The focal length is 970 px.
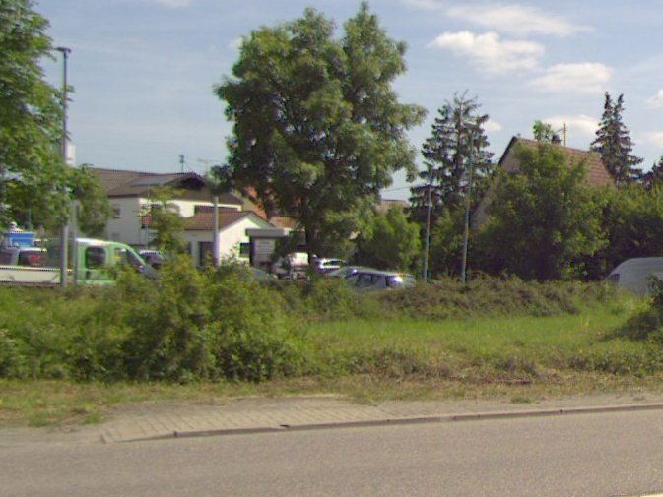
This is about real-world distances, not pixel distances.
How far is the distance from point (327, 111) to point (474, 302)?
6694mm

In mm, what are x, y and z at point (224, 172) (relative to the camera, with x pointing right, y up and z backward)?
(-2673, 1918, -27578)

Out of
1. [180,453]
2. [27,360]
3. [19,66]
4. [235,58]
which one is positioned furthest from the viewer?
[235,58]

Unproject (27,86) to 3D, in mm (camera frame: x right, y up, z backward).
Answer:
(-5389, 2865, -20113)

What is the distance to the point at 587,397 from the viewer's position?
10.9m

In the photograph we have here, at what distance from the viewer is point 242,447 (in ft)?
27.6

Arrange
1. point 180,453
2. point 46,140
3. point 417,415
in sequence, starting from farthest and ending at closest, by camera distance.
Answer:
point 46,140 > point 417,415 > point 180,453

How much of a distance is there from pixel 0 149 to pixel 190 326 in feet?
27.3

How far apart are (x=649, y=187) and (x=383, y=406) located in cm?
5206

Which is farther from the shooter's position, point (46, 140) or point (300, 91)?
point (300, 91)

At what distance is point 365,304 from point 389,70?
6486mm

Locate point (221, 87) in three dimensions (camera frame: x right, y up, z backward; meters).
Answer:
(-2.68, 4.05, -27.06)

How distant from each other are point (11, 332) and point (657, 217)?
39.1m

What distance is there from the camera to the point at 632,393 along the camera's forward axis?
36.5 ft

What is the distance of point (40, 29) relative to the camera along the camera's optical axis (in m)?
22.6

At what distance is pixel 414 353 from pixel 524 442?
8.38 metres

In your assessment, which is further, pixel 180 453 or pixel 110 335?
pixel 110 335

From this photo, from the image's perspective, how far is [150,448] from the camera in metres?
8.57

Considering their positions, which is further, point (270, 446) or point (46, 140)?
point (46, 140)

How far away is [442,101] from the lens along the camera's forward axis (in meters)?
72.1

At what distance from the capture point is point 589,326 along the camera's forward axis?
22.5 meters

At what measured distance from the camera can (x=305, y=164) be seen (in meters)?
25.1

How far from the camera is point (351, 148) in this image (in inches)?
1009
